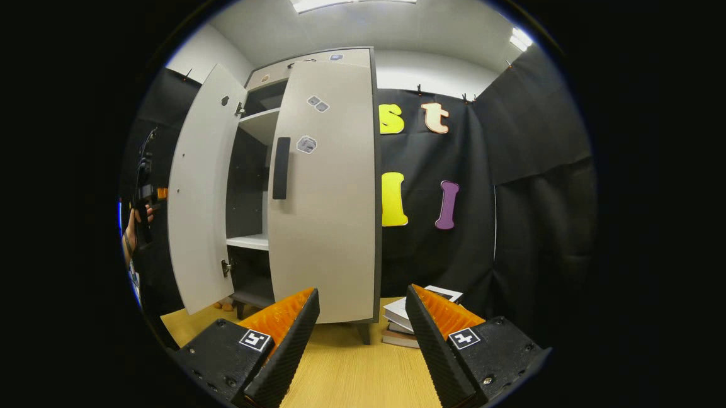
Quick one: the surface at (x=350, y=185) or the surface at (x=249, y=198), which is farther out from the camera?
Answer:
The surface at (x=249, y=198)
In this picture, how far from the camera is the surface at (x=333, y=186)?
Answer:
39.2 cm
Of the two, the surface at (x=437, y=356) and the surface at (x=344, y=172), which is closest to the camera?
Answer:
The surface at (x=437, y=356)
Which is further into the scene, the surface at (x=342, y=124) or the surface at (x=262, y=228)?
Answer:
The surface at (x=262, y=228)
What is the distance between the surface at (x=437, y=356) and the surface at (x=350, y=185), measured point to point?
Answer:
37.1 cm
